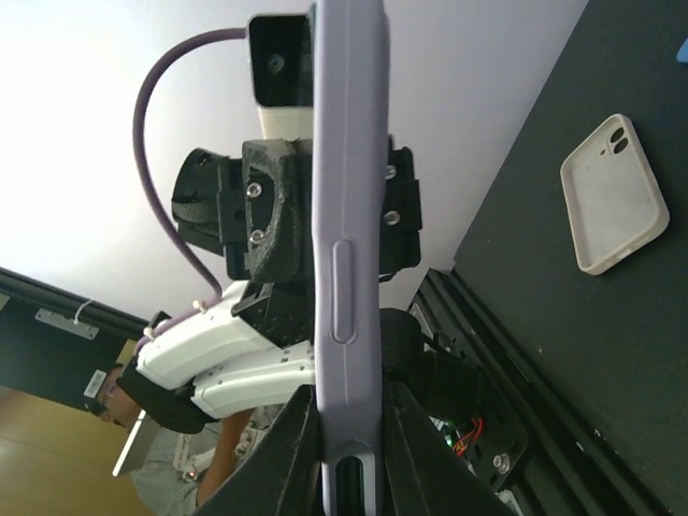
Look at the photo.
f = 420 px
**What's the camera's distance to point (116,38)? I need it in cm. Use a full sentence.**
The distance from the camera to point (116,38) is 53.9 centimeters.

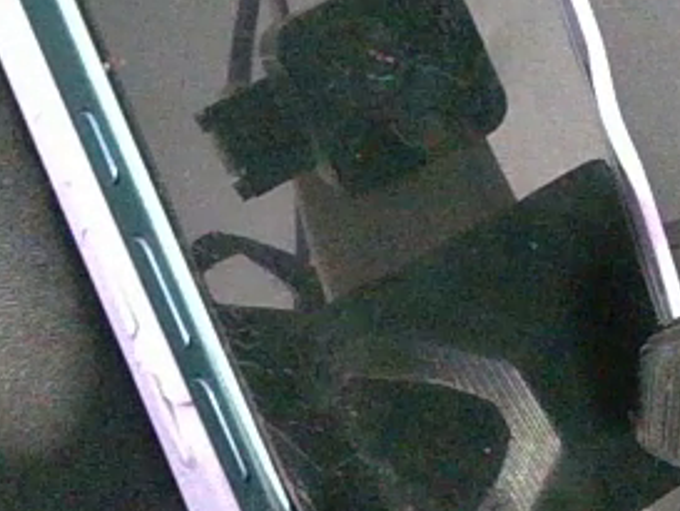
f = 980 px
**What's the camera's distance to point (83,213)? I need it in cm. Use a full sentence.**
The distance from the camera to point (83,213) is 9.1 centimeters.

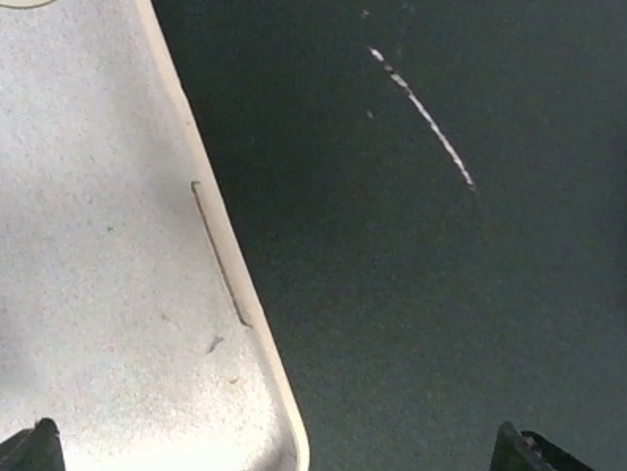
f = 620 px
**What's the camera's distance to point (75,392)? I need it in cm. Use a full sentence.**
The distance from the camera to point (75,392) is 11.5 centimeters.

